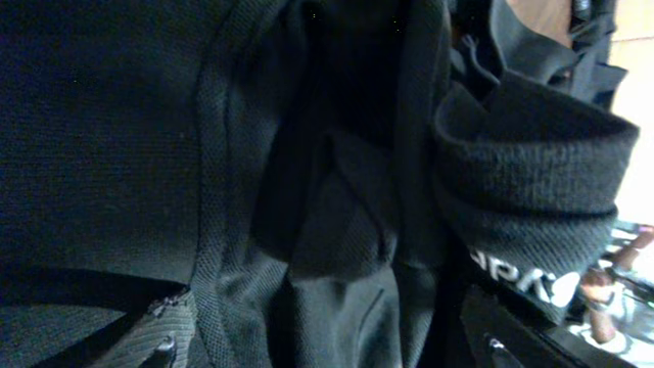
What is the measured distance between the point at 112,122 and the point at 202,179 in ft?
0.079

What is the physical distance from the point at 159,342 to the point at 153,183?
3.8 cm

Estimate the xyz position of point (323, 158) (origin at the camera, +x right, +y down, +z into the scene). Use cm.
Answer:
(-0.2, -0.7, 9.7)

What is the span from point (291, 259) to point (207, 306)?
2.8 cm

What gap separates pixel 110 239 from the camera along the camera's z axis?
7.9 centimetres

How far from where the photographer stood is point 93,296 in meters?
0.079

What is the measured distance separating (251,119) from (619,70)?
0.731m

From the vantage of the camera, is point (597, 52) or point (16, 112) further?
point (597, 52)

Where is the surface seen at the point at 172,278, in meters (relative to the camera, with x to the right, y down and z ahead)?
(-0.042, 0.025, 0.088)

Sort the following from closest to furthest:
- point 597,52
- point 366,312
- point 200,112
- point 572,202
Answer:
point 572,202, point 200,112, point 366,312, point 597,52

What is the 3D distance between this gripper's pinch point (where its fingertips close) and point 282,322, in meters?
0.023

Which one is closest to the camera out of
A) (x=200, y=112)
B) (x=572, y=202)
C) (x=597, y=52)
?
(x=572, y=202)

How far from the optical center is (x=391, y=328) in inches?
6.46

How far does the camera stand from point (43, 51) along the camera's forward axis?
0.218ft

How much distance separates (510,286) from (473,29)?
0.172 metres

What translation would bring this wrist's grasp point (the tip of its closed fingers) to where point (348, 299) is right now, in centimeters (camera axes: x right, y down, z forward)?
(0.9, 1.4, 4.4)

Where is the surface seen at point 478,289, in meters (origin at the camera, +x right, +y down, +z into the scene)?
(0.038, 0.027, 0.084)

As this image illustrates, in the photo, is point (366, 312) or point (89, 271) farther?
point (366, 312)

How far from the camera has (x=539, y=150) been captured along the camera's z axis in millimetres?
61

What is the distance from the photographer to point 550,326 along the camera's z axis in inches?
2.61

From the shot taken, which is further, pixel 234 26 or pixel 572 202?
pixel 234 26

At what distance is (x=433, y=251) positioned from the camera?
0.082 metres

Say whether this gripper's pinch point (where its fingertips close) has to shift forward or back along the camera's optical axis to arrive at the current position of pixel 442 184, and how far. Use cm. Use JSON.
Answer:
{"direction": "back", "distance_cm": 1.8}

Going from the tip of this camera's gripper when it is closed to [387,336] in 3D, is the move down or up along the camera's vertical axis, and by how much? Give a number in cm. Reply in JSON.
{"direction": "down", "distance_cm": 4.1}

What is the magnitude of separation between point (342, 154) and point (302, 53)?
33mm

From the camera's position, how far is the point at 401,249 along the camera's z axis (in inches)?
3.36

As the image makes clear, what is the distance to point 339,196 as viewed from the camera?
9.1 cm
